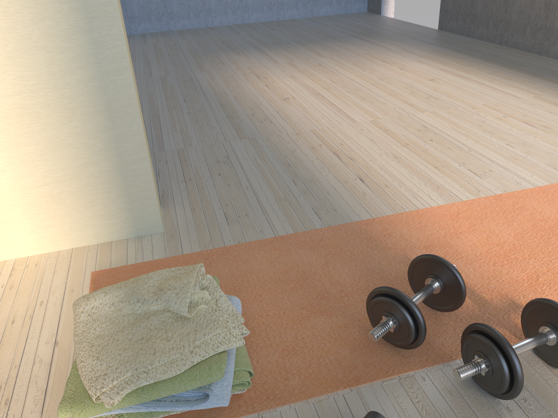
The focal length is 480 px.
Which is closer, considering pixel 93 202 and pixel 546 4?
pixel 93 202

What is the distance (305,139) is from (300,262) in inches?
45.3

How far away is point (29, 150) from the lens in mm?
1582

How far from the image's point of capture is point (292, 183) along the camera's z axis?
7.05ft

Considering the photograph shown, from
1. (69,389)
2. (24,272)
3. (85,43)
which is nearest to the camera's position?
(69,389)

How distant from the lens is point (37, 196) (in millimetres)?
1658

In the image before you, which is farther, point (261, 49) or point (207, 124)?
point (261, 49)

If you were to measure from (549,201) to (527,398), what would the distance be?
103cm

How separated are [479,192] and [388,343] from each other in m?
0.98

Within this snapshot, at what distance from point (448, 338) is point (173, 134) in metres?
2.01

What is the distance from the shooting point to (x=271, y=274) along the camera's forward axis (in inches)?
61.8

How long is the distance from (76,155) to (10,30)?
0.42m

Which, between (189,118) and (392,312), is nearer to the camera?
(392,312)

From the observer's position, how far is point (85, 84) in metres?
1.54

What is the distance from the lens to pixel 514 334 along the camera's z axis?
127 cm

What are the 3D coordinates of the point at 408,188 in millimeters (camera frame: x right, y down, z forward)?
(549, -89, 2051)

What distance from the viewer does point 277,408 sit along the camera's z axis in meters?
1.12

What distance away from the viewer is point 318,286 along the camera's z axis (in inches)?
59.0

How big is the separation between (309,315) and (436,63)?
3235 millimetres

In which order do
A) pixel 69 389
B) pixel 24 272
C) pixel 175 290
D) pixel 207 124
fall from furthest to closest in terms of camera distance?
1. pixel 207 124
2. pixel 24 272
3. pixel 175 290
4. pixel 69 389

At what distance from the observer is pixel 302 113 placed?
302 cm

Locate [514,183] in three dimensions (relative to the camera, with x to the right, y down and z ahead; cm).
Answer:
(99, -11, 204)

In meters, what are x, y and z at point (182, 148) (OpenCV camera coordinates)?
(-0.52, -0.32, 2.60)
